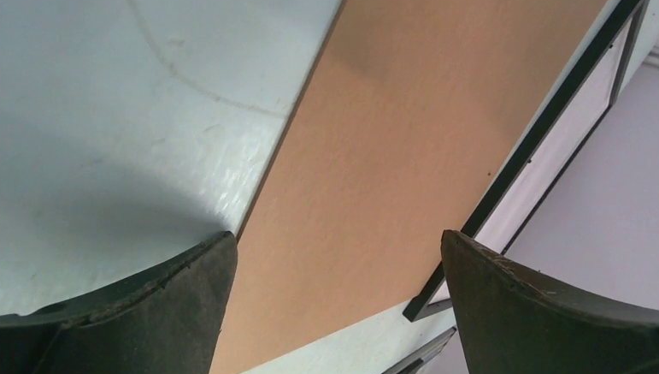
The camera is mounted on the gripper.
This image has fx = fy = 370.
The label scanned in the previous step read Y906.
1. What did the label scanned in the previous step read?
Y906
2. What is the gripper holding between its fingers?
Nothing
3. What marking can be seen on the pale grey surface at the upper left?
A faint curved line
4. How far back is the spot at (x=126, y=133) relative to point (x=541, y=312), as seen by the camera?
2.6 centimetres
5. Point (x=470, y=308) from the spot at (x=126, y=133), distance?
11.4 centimetres
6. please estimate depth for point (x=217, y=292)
13.5 centimetres
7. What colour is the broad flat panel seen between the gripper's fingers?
Tan or light brown
